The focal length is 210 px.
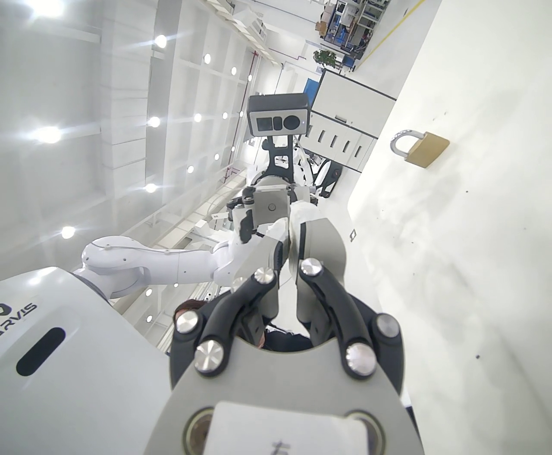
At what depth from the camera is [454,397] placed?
0.471ft

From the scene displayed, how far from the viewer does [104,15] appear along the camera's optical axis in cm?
226.5

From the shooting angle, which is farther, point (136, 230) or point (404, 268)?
point (136, 230)

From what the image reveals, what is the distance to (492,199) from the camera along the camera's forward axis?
0.561 feet

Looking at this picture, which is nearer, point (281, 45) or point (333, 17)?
point (333, 17)

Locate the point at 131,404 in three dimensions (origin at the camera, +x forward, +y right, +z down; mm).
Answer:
(268, -219, 276)

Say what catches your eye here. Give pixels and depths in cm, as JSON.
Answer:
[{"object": "padlock", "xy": [424, 148], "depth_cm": 26.4}]

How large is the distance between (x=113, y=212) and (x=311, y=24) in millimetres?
6373

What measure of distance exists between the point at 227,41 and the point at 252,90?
1430mm

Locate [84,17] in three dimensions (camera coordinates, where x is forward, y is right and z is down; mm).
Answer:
(2079, -2371, -2396)

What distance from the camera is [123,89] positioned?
117.25 inches

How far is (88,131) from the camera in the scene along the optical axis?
278.0cm

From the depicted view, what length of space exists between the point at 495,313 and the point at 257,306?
18.1 centimetres

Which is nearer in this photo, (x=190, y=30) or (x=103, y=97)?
(x=103, y=97)

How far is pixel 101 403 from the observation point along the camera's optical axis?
0.246 meters

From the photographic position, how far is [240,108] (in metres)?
6.171

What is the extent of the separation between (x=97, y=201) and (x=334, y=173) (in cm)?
416.6

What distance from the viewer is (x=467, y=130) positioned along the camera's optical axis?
22.5 centimetres
